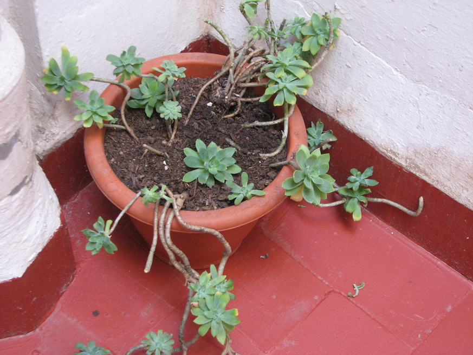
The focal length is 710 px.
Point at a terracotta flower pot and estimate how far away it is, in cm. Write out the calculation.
Position in the image: (211, 219)
Endpoints: (103, 92), (245, 237)
Size in the image = √((245 - 103)² + (237 - 92)²) = 203 px
Actual size ≈ 28.1 cm
Distance from the camera = focal length × actual size / size in the image = 710 × 28.1 / 203 = 98.3 cm
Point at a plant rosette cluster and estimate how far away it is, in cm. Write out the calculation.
Position in the image: (213, 305)
Endpoints: (210, 265), (220, 343)
Size in the image = √((220 - 210)² + (343 - 265)²) = 79 px
Actual size ≈ 10.0 cm
Distance from the camera = focal length × actual size / size in the image = 710 × 10.0 / 79 = 89.9 cm
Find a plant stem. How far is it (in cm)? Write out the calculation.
Position in the image: (205, 231)
Endpoints: (166, 188), (227, 258)
Size in the image = √((227 - 166)² + (258 - 188)²) = 93 px
Actual size ≈ 12.1 cm
Distance from the camera = focal length × actual size / size in the image = 710 × 12.1 / 93 = 92.4 cm
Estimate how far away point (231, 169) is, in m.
0.993
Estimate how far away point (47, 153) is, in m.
1.040
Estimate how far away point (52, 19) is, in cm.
93.6
